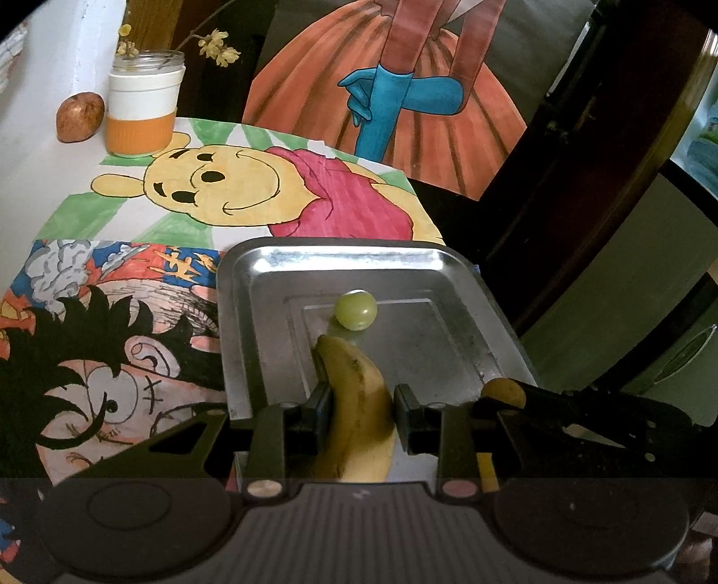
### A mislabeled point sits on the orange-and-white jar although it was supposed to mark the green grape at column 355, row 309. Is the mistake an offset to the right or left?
left

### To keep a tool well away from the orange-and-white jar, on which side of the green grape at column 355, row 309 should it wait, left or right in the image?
right

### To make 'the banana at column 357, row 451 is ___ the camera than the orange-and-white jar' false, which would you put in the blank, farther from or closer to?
farther from

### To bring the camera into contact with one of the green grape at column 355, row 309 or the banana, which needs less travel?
the banana

